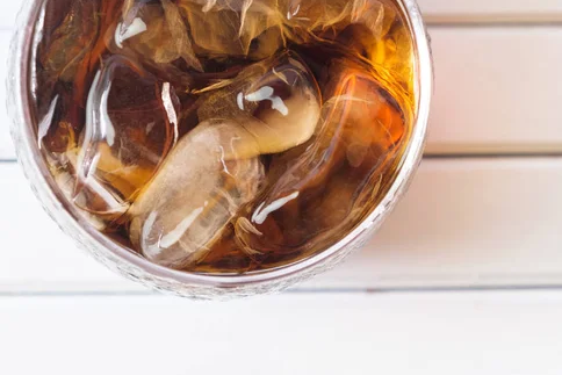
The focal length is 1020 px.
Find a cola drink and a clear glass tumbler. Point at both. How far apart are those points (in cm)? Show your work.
Cola drink: at (223, 79), depth ≈ 21.4 cm
Clear glass tumbler: at (129, 257), depth ≈ 19.7 cm
Offset across the image ≈ 3.8 cm
Depth offset = 21.4 - 19.7 = 1.7 cm
Total distance = sqrt(offset across the image^2 + depth offset^2) = sqrt(3.8^2 + 1.7^2) = 4.2 cm
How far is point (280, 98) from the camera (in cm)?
20.5
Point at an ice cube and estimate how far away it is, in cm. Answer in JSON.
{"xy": [326, 171], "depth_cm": 20.7}
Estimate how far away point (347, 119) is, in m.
0.21
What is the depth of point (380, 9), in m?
0.21
